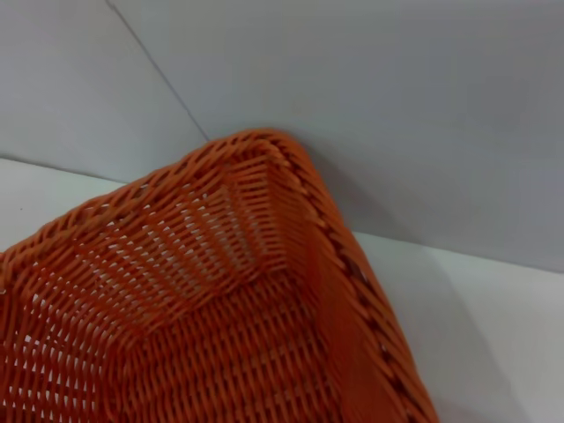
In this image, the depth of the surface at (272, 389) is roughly 29 centimeters.
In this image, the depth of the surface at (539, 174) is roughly 23 centimeters.
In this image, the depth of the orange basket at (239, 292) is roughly 34 centimeters.
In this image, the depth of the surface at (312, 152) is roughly 29 centimeters.
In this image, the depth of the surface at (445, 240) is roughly 30 centimeters.
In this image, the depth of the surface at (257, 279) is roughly 34 centimeters.
